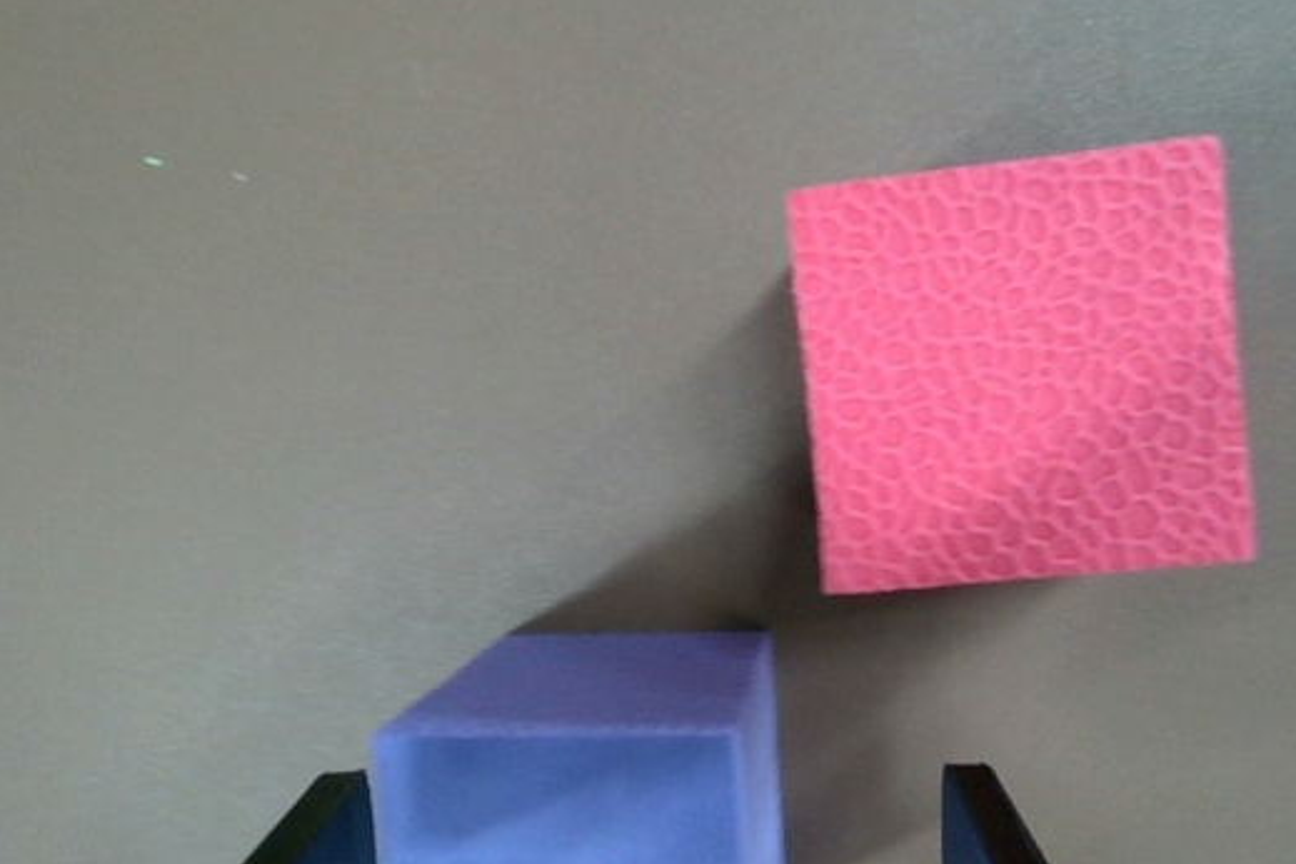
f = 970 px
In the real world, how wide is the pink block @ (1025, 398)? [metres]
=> 0.059
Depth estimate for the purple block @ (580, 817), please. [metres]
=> 0.148
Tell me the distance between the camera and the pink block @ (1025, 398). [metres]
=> 0.137
